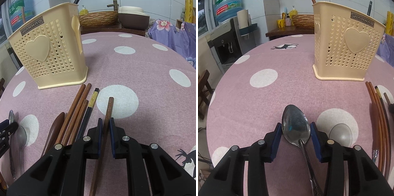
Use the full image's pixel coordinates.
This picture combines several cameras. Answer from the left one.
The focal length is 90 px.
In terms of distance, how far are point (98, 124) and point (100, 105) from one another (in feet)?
0.166

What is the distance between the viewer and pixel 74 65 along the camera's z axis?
0.504 ft

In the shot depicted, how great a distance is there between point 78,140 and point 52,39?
141 mm

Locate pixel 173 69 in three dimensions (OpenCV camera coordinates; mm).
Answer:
(205, -81, 184)

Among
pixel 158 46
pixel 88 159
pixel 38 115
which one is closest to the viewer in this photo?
pixel 88 159

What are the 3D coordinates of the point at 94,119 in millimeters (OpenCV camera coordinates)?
(-6, 32, 136)

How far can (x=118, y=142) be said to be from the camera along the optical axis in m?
0.075

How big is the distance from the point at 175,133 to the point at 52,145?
18.8cm

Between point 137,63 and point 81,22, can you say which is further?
point 81,22

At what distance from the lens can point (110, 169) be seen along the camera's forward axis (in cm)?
9.0

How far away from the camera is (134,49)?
0.263 metres

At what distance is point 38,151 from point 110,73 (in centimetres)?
20.9

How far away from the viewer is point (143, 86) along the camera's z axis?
16.1 centimetres

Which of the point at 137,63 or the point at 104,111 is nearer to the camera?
the point at 104,111

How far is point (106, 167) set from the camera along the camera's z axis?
0.302 ft

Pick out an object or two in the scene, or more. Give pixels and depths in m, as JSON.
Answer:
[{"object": "single brown wooden chopstick", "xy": [109, 108], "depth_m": 0.139}, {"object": "dark wooden spoon-shaped utensil", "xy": [55, 128], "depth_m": 0.122}]

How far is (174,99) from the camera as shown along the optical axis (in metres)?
0.132

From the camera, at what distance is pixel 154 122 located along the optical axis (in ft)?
0.382
